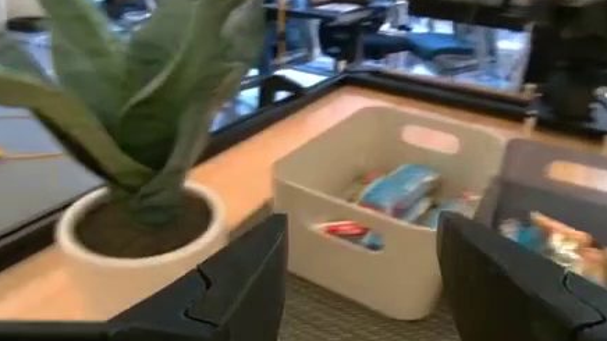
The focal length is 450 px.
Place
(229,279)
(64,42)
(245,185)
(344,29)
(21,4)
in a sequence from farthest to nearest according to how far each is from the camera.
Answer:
(21,4)
(344,29)
(245,185)
(64,42)
(229,279)

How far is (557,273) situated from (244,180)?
0.425 m

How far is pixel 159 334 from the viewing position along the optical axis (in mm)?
43

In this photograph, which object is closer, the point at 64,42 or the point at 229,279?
the point at 229,279

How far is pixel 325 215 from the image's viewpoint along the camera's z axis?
0.301 m

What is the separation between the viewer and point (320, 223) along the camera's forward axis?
0.307 m

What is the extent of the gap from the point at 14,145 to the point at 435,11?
77.08 inches

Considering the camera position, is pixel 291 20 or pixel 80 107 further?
pixel 291 20

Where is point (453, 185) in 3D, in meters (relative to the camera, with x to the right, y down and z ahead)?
(0.148, 0.015, 0.444)

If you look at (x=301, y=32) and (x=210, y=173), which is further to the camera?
(x=301, y=32)

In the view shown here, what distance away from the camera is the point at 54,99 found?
0.172m

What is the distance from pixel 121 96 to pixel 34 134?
235.5 centimetres

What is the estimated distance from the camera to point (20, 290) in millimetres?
313

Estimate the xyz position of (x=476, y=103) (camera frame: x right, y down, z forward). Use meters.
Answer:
(0.277, -0.107, 0.709)

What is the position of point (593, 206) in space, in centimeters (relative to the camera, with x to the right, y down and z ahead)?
(25.5, 3.2, 39.0)

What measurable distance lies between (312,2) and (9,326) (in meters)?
2.230

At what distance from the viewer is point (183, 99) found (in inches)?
8.02

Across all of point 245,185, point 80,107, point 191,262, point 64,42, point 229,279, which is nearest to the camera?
point 229,279

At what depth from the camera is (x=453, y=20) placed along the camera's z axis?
100.5 centimetres

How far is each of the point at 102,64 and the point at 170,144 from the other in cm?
4.9

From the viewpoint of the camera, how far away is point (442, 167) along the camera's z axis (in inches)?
17.53

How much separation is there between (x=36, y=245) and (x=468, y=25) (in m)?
0.947

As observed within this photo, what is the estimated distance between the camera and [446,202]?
1.441ft
